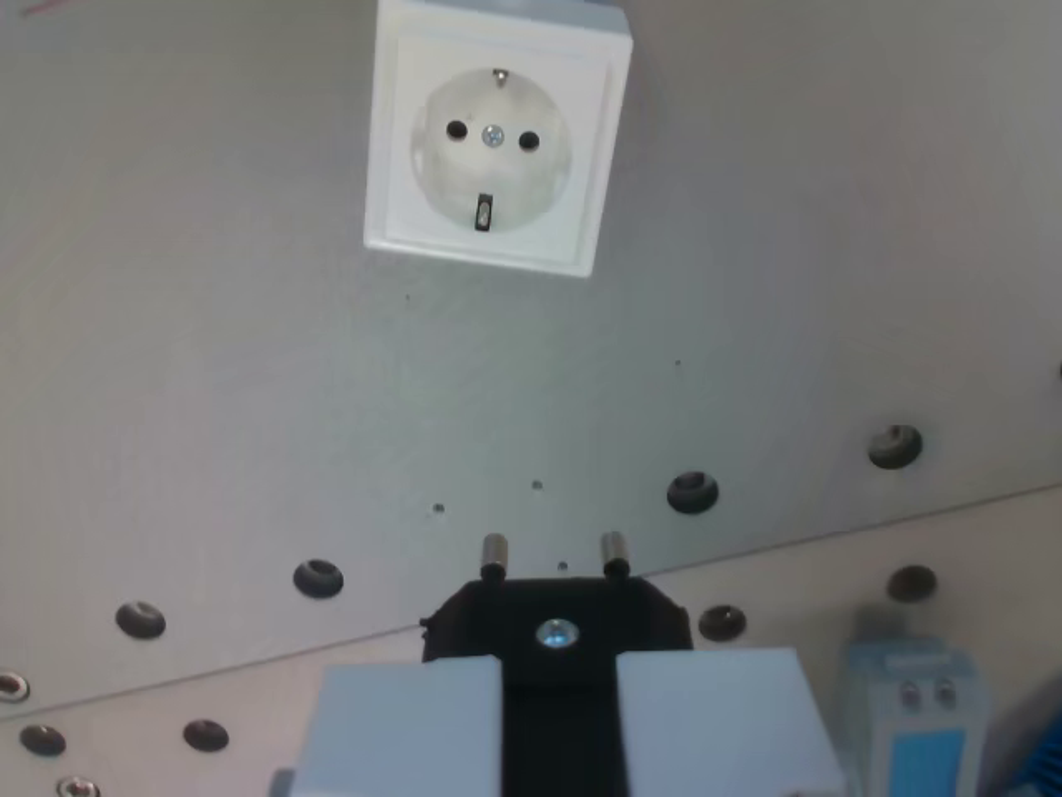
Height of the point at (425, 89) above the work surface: 5.1 cm
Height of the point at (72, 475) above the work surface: 0.0 cm
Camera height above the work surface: 30.0 cm
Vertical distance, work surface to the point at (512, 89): 4.2 cm
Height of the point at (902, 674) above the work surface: 3.1 cm
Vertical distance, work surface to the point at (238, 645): 0.0 cm
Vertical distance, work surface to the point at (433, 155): 4.0 cm
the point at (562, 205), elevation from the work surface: 5.0 cm
